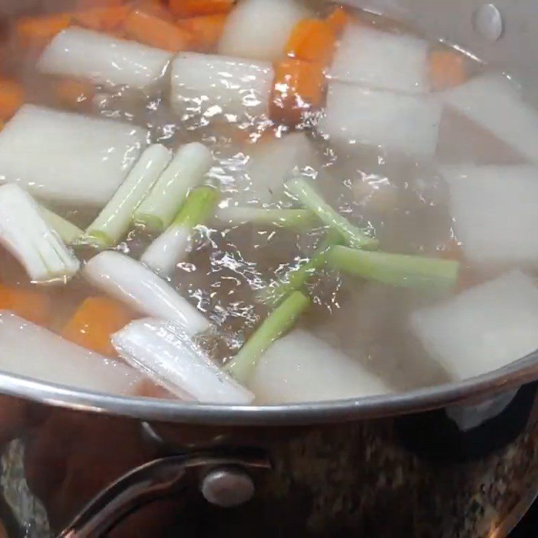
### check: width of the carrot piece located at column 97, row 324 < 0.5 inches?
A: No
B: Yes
A

